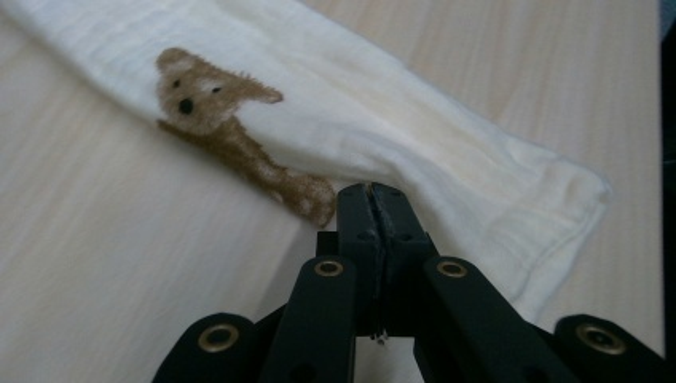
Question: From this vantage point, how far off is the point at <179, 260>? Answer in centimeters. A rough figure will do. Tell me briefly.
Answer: The point at <179, 260> lies at roughly 11 cm from the camera.

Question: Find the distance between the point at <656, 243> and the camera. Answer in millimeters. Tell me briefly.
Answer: Relative to the camera, the point at <656, 243> sits at a depth of 123 mm.

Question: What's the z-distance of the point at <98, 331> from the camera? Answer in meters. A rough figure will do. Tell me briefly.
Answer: In this image, the depth of the point at <98, 331> is roughly 0.10 m.

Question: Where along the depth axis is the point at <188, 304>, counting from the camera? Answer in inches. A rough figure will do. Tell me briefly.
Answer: In this image, the depth of the point at <188, 304> is roughly 4 in.

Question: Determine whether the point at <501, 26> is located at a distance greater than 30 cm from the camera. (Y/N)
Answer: N.

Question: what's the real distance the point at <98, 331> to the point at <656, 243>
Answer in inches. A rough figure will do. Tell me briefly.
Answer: Straight-line distance, the point at <98, 331> to the point at <656, 243>: 7 in.

